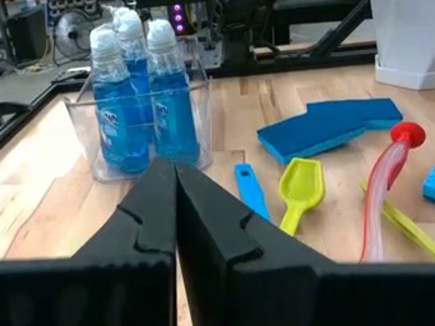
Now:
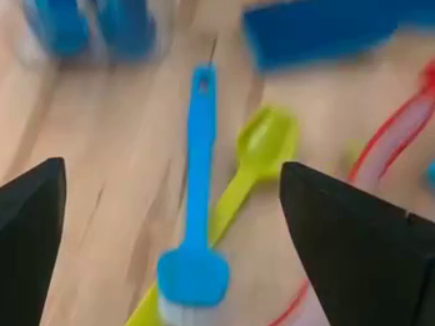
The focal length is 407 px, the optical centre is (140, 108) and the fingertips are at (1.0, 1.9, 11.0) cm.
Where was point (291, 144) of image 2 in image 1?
[321, 183]
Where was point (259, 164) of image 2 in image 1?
[303, 196]
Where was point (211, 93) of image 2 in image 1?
[253, 177]
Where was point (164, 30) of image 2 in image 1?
[206, 146]
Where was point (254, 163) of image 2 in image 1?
[298, 196]
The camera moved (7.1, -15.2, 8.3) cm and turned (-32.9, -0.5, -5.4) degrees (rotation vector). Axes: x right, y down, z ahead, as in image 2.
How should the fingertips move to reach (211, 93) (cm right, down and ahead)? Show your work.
Same point in image 1: (253, 177)
Lens distortion: small
Without the rotation = (253, 177) rotated by (32.9, 0.5, 5.4) degrees = (269, -55)
Parallax in y = -55 - 93 = -148 px
Pixels from centre = -55 - 108 = -163 px
Depth = (focal length * move down - pixels from centre * move ahead) / parallax = (407 * (-15.2) - (-163) * 8.3) / (-148) = (-6186.4 - (-1352.9)) / (-148) = -4833.5 / (-148) = 32.7 cm
Right of the camera = (x - centre x) * depth / focal length = (211 - 140) * 32.7 / 407 = 5.7 cm
Down from the camera = (y - centre y) * depth / focal length = (93 - 108) * 32.7 / 407 = -1.2 cm
From the fingertips = (right, down, depth) - fingertips = (5.7, -1.2, 32.7) - (1.0, 1.9, 11.0) = (4.7, -3.1, 21.7) cm
Between the fingers? no
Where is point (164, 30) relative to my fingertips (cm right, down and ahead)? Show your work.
Same point in image 1: (206, 146)
Lens distortion: small
Without the rotation = (206, 146) rotated by (32.9, 0.5, 5.4) degrees = (226, -97)
Parallax in y = -97 - 30 = -127 px
Pixels from centre = -97 - 108 = -205 px
Depth = (focal length * move down - pixels from centre * move ahead) / parallax = (407 * (-15.2) - (-205) * 8.3) / (-127) = (-6186.4 - (-1701.5)) / (-127) = -4484.9 / (-127) = 35.3 cm
Right of the camera = (x - centre x) * depth / focal length = (164 - 140) * 35.3 / 407 = 2.1 cm
Down from the camera = (y - centre y) * depth / focal length = (30 - 108) * 35.3 / 407 = -6.8 cm
From the fingertips = (right, down, depth) - fingertips = (2.1, -6.8, 35.3) - (1.0, 1.9, 11.0) = (1.1, -8.7, 24.3) cm
Between the fingers? no
